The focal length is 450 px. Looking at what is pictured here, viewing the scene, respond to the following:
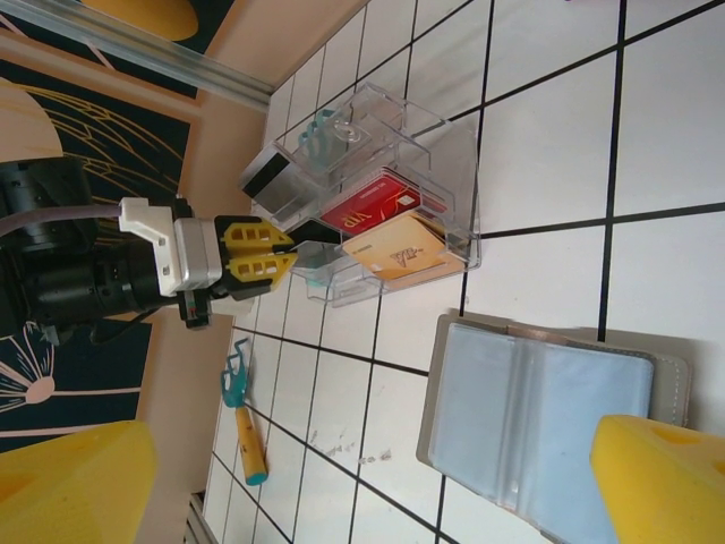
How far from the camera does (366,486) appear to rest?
1.201 ft

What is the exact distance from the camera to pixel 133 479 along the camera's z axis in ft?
0.28

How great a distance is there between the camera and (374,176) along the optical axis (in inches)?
11.33

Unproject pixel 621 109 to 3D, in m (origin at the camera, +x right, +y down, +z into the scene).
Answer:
(0.139, -0.090, 0.238)

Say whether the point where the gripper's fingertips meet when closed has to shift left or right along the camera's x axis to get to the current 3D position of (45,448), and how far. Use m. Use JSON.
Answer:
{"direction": "left", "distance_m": 0.057}

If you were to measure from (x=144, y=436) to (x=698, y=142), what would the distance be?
248 millimetres

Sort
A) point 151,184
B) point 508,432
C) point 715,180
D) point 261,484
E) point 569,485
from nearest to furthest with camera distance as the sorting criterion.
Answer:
point 715,180 → point 569,485 → point 508,432 → point 261,484 → point 151,184

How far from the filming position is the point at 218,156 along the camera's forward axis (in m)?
0.79

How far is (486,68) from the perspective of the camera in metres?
0.33

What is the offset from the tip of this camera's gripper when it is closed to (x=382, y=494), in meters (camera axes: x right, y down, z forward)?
(0.014, 0.136, 0.255)

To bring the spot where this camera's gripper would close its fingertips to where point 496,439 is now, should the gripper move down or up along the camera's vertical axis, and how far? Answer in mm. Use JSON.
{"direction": "down", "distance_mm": 59}

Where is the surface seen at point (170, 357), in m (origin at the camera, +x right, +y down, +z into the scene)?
(-0.318, 0.134, 0.739)

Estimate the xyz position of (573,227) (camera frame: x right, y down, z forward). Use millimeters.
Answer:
(119, -28, 250)

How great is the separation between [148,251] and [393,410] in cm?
22.7

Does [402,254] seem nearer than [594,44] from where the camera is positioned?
No

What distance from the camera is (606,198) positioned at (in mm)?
236

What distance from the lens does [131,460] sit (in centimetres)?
8.6

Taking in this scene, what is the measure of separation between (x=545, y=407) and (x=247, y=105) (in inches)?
30.24

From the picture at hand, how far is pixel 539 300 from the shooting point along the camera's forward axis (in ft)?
0.85

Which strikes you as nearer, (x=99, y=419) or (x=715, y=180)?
(x=715, y=180)

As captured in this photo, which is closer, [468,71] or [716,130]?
[716,130]

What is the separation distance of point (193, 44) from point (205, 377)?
0.55 meters

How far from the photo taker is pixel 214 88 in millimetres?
782

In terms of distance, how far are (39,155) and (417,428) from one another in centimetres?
67.7

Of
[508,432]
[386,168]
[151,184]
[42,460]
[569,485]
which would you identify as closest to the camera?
[42,460]

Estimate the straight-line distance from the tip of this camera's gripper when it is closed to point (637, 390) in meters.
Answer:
0.16

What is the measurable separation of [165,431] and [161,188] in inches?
15.83
